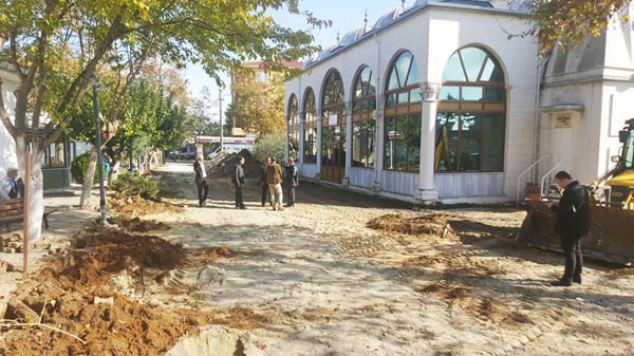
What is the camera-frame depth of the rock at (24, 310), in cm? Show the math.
Edges: (5, 309), (39, 317)
Real size across the line of sight ≈ 36.1 cm
Size in pixels = sqrt((39 - 5)^2 + (317 - 309)^2) = 35 px
Focal length ≈ 430 px
Depth = focal length * real size / size in pixels = 430 * 36.1 / 35 = 443.5 cm
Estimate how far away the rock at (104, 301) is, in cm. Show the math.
Edges: (93, 300), (113, 301)
Real size across the line of sight ≈ 23.3 cm
Size in pixels = sqrt((113 - 93)^2 + (301 - 300)^2) = 20 px
Depth = focal length * real size / size in pixels = 430 * 23.3 / 20 = 500.9 cm
